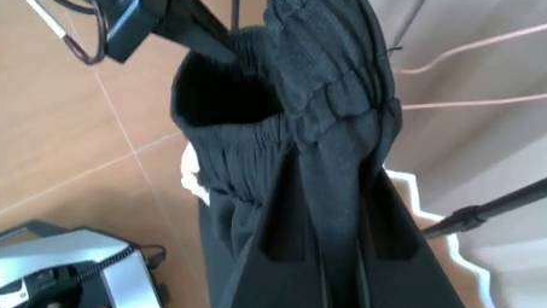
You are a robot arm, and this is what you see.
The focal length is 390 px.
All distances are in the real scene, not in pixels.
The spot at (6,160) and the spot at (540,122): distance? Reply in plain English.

I get 1.56 m.

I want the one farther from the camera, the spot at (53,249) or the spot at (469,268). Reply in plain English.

Farther: the spot at (469,268)

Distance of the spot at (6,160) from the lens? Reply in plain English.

Depth: 1.28 m.

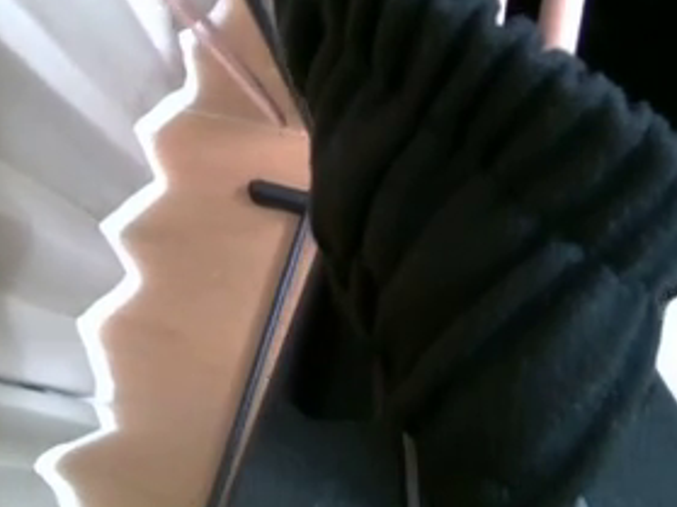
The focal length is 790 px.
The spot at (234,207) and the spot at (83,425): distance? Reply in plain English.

I get 0.48 m.

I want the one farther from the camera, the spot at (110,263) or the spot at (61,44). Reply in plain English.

Farther: the spot at (110,263)

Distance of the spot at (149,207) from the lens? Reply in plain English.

Depth: 1.58 m.

